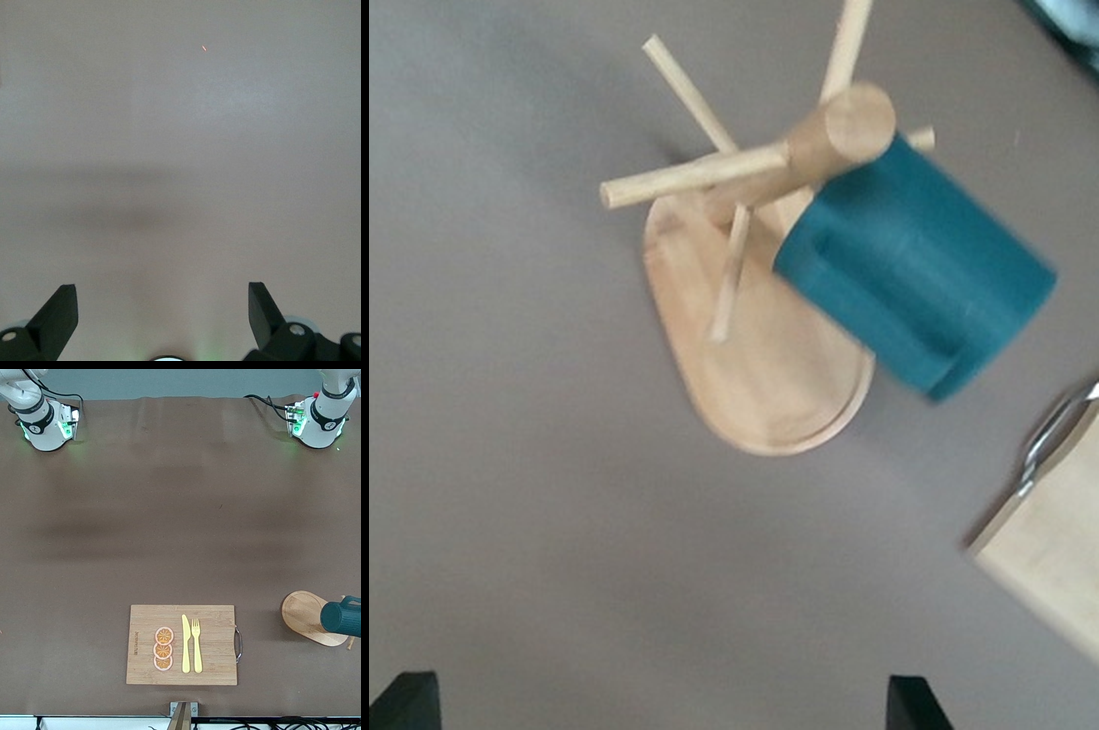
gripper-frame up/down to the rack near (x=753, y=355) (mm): up: 84
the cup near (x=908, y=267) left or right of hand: right
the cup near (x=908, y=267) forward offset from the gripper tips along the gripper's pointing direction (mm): 146
